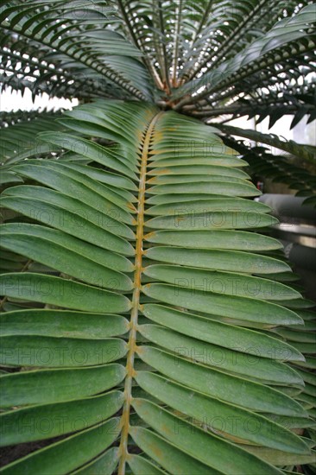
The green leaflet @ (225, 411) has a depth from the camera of 0.49 meters.
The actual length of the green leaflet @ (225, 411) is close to 0.16 meters.
